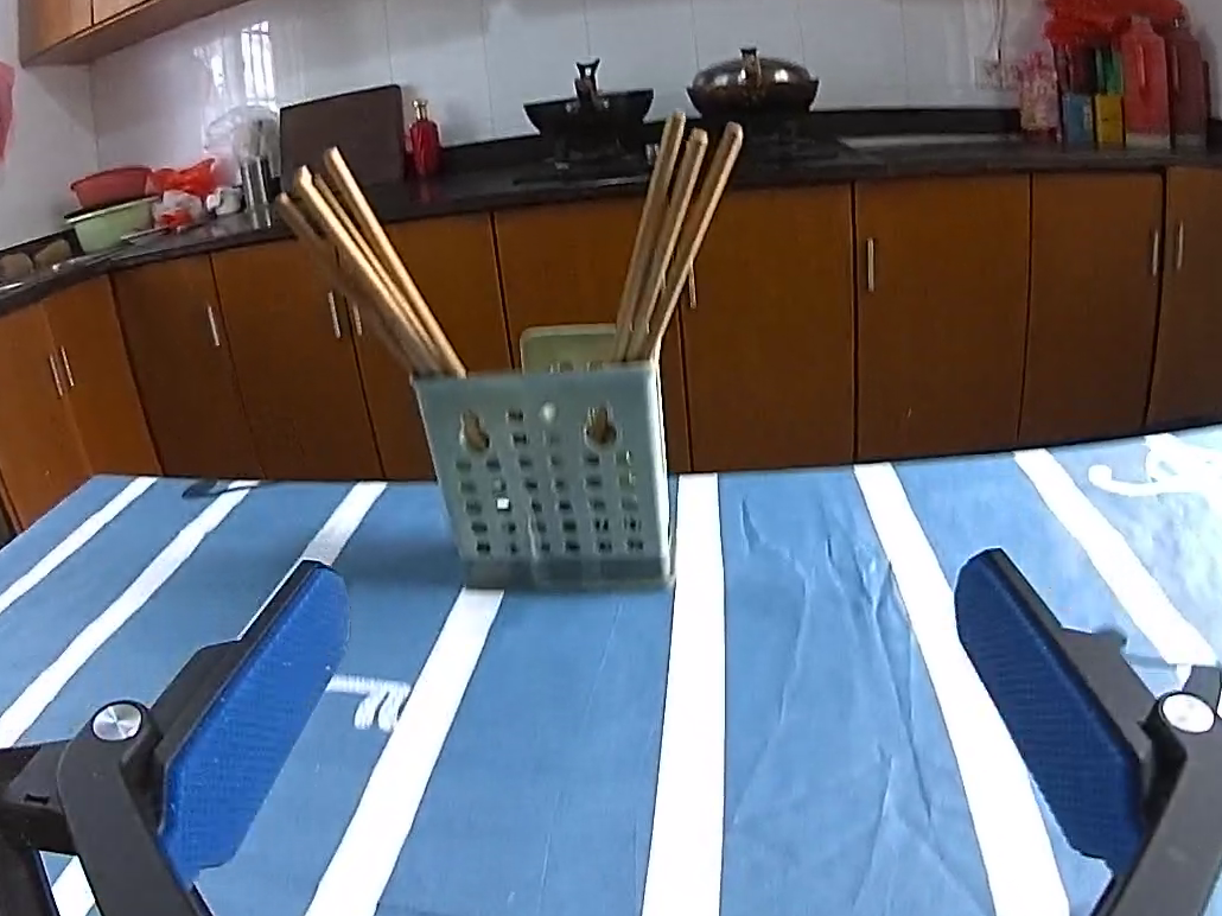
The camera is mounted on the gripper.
Would a ruler show the grey-green perforated utensil holder at pixel column 552, row 468 as wider than 4 in?
a) No
b) Yes

b

Which of the two, the grey-green perforated utensil holder at pixel column 552, row 468 or the blue striped cloth at pixel column 724, row 847, is further from the camera?
a) the blue striped cloth
b) the grey-green perforated utensil holder

b

